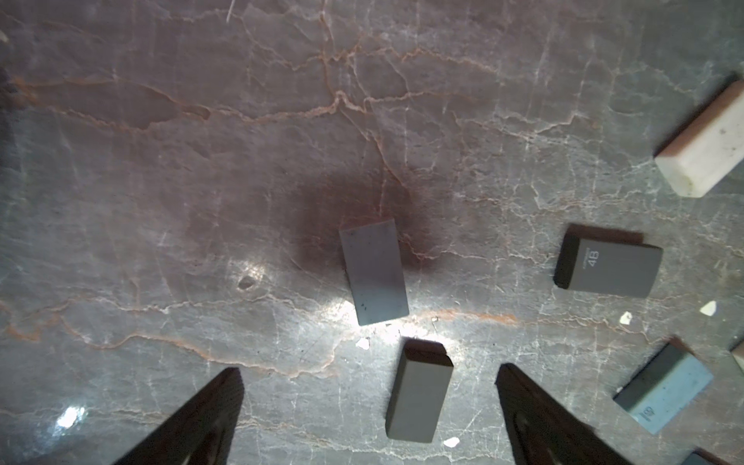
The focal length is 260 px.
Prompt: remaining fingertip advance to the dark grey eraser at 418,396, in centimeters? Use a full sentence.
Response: In the gripper's forward direction, the gap from the tips to the dark grey eraser at 418,396 measures 2.0 cm.

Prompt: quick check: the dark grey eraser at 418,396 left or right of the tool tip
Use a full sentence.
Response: Relative to my fingers, the dark grey eraser at 418,396 is on my right.

